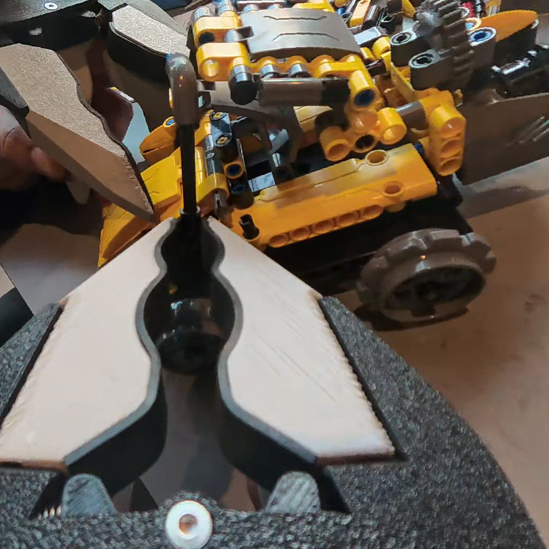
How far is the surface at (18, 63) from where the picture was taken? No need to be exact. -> 15 cm
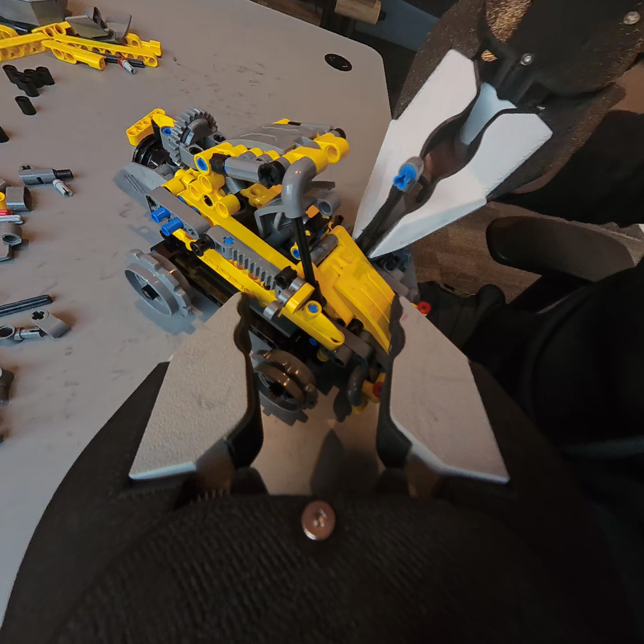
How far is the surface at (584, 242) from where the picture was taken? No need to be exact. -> 38 cm
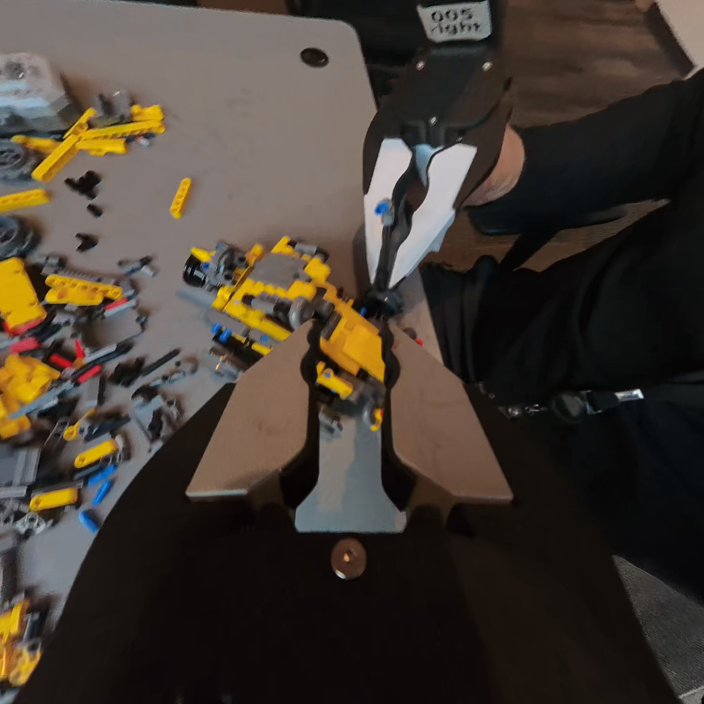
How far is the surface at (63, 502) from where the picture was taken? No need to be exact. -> 19 cm
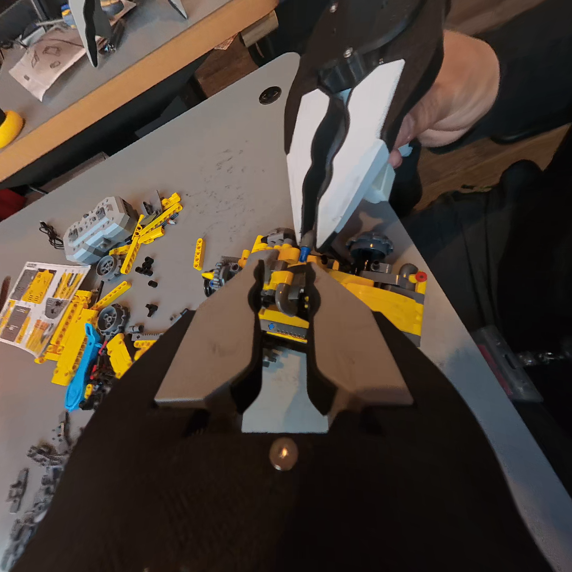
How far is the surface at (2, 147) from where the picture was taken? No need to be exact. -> 38 cm
